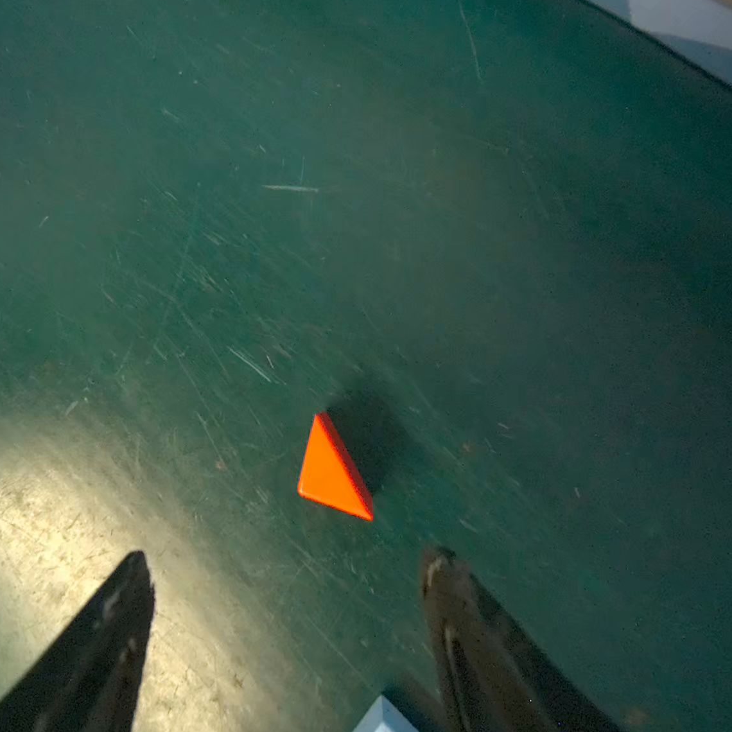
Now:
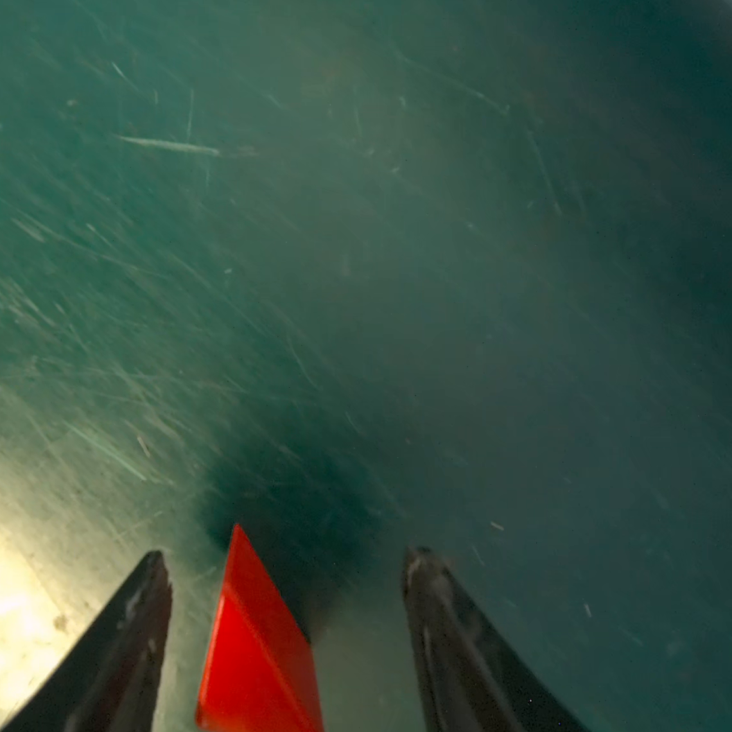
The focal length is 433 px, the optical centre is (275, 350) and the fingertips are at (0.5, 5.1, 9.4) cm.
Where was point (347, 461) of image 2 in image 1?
[396, 376]
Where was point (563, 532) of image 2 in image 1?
[555, 434]
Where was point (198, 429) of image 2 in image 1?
[302, 352]
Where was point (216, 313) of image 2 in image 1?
[314, 283]
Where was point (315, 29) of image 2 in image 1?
[378, 114]
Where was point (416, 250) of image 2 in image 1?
[443, 243]
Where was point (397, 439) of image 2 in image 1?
[430, 364]
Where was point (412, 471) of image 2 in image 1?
[441, 385]
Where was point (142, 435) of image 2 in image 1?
[269, 355]
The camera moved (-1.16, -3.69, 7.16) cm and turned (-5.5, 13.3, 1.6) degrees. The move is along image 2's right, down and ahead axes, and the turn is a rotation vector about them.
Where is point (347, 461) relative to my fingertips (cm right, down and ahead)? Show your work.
Same point in image 1: (396, 376)
Lens distortion: small
With the camera's turn undone = (396, 376) rotated by (5.5, -13.3, -1.6) degrees = (292, 332)
Parallax in y = 332 - 461 = -129 px
Pixels from centre = 332 - 350 = -18 px
Depth = (focal length · move down - pixels from centre · move ahead) / parallax = (433 · (-3.69) - (-18) · 7.16) / (-129) = (-1597.77 - (-128.88)) / (-129) = -1468.89 / (-129) = 11.4 cm
Right of the camera ≈ 1.9 cm
Down from the camera ≈ 2.7 cm
From the fingertips = (right, down, depth) - fingertips = (1.9, 2.7, 11.4) - (0.5, 5.1, 9.4) = (1.4, -2.4, 2.0) cm
Would the fingertips close on that exact spot? no
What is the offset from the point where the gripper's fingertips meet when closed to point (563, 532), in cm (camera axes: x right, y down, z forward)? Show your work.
Same point in image 1: (555, 434)
Lens distortion: small
With the camera's turn undone = (555, 434) rotated by (5.5, -13.3, -1.6) degrees = (428, 379)
Parallax in y = 379 - 532 = -153 px
Pixels from centre = 379 - 350 = 29 px
Depth = (focal length · move down - pixels from centre · move ahead) / parallax = (433 · (-3.69) - 29 · 7.16) / (-153) = (-1597.77 - 207.64) / (-153) = -1805.41 / (-153) = 11.8 cm
Right of the camera ≈ 7.9 cm
Down from the camera ≈ 4.6 cm
From the fingertips = (right, down, depth) - fingertips = (7.9, 4.6, 11.8) - (0.5, 5.1, 9.4) = (7.4, -0.5, 2.4) cm
Would the fingertips close on that exact spot? no
